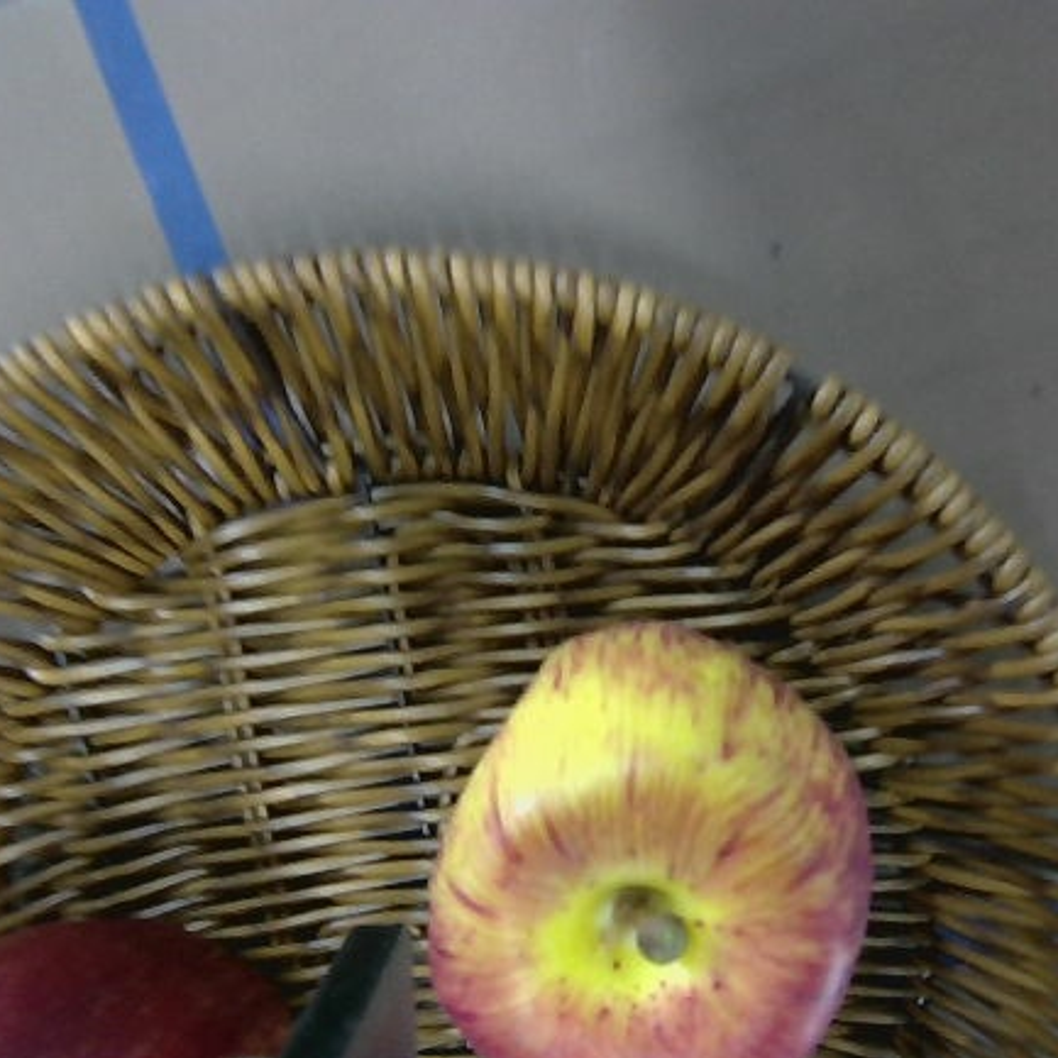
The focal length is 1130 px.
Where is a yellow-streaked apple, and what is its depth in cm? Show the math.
Position in the image: (651, 880)
Edges: (467, 782), (845, 988)
Apparent size = √((845 - 467)² + (988 - 782)²) = 430 px
Actual size ≈ 5.9 cm
Depth = focal length · actual size / apparent size = 1130 · 5.9 / 430 = 15.5 cm
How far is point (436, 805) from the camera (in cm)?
22.0
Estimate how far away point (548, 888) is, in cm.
15.2
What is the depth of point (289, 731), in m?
0.219
